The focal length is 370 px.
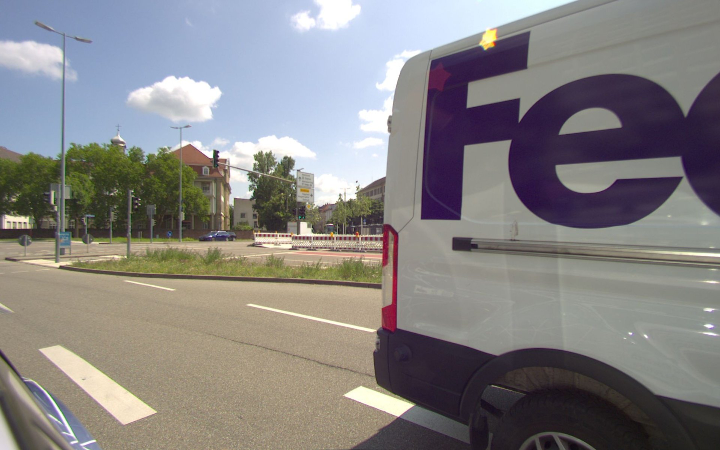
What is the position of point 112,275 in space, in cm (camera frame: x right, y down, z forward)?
(-780, 164, 1206)

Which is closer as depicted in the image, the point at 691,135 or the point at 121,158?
the point at 691,135

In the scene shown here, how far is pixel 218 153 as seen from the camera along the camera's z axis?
23.6 metres

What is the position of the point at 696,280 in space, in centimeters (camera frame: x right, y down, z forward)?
(120, 19, 131)

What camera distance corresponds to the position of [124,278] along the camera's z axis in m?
11.2

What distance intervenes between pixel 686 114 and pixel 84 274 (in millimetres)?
15404

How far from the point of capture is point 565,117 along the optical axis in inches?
63.5

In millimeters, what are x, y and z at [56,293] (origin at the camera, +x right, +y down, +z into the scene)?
(-7032, 1597, 8824)

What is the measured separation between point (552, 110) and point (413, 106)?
712mm

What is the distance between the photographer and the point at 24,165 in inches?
2827

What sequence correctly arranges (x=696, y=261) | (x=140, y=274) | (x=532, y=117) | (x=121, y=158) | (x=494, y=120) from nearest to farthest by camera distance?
1. (x=696, y=261)
2. (x=532, y=117)
3. (x=494, y=120)
4. (x=140, y=274)
5. (x=121, y=158)

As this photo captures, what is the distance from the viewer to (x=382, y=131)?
7.29ft

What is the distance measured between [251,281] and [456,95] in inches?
362

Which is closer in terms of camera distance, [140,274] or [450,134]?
[450,134]

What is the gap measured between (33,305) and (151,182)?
73.8 m

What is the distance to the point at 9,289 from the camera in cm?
969

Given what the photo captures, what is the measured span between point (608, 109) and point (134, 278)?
12689mm

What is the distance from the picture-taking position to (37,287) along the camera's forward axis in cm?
982

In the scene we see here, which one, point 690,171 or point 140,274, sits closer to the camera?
point 690,171

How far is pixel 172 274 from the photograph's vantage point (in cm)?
1141

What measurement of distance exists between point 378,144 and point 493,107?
2.35 ft

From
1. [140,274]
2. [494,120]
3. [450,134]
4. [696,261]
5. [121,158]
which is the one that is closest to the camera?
[696,261]

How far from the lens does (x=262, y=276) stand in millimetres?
10765
